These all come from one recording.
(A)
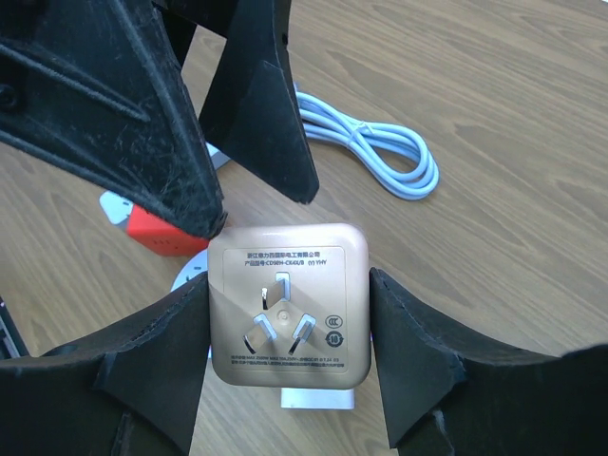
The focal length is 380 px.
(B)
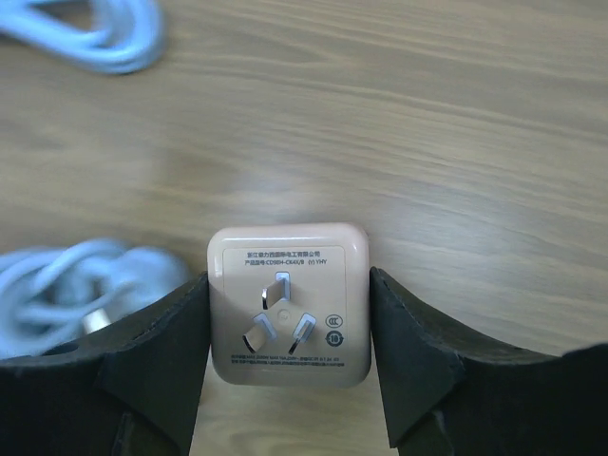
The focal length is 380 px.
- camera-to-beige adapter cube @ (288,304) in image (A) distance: 127 mm.
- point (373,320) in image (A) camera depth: 138 mm.
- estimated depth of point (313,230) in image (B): 128 mm.
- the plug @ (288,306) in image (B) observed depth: 128 mm.
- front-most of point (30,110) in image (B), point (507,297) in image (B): Point (507,297) in image (B).
